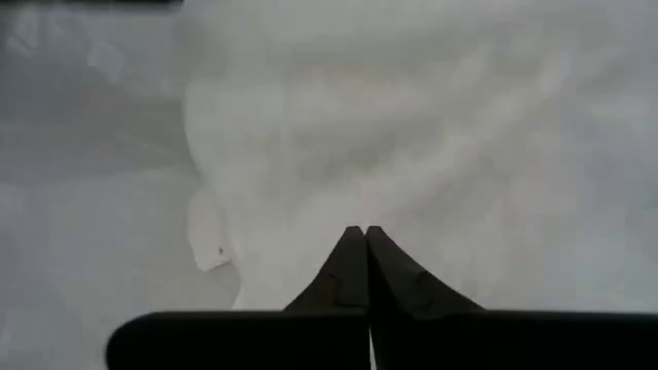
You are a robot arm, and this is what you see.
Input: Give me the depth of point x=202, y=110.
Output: Point x=202, y=110 sits about 22.9 cm away.
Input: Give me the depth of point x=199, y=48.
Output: Point x=199, y=48 sits about 24.0 cm away.
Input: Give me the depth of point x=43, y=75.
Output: Point x=43, y=75 sits about 28.8 cm away.
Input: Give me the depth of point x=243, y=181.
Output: Point x=243, y=181 sits about 20.8 cm away.
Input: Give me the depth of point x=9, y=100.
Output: Point x=9, y=100 sits about 29.5 cm away.
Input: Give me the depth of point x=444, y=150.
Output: Point x=444, y=150 sits about 17.8 cm away.
